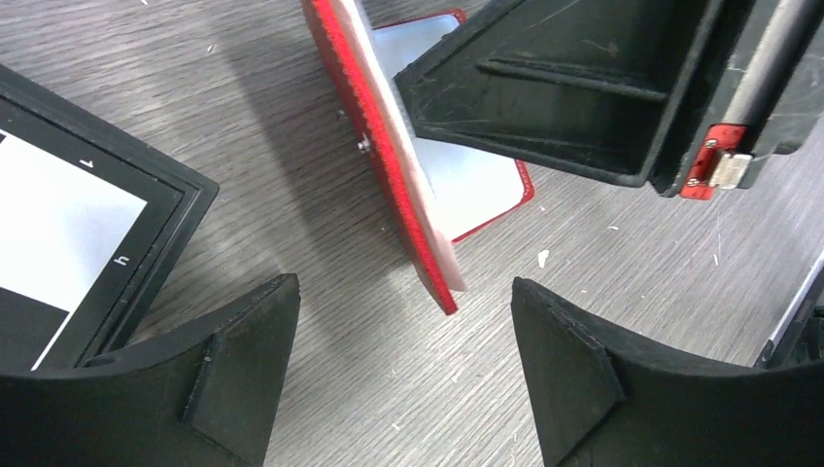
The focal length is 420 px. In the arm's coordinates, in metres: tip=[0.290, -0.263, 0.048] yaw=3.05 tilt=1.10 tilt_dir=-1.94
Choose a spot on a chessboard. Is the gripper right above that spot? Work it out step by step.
Chessboard: pixel (68, 224)
Spot straight below the gripper: (366, 288)
Offset right in the image: about -0.099 m
Offset up in the image: about 0.016 m
Image right, in the arm's axes = (cos(yaw), sin(yaw)) = (cos(3.05), sin(3.05)) = (-0.996, 0.091)
Image up, in the arm's axes = (-sin(yaw), cos(yaw)) = (-0.091, -0.996)
Move = offset right * image right + offset up * image up = -0.099 * (-0.996, 0.091) + 0.016 * (-0.091, -0.996) = (0.097, -0.025) m
Goal = tip + move = (0.290, -0.263) + (0.097, -0.025) = (0.387, -0.288) m
Distance to move = sqrt(0.097^2 + (-0.025)^2) = 0.100 m
Lined up (within 0.02 m)? 0.100 >= 0.02, so no
